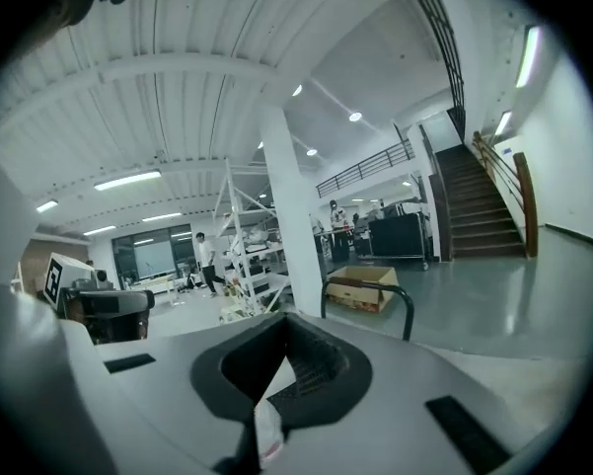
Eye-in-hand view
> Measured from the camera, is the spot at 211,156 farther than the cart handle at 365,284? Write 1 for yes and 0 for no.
1
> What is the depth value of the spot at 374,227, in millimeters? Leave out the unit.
2324
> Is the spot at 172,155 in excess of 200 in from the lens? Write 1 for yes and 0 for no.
0
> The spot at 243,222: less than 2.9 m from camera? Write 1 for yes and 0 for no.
1
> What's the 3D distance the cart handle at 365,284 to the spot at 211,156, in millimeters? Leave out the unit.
3102
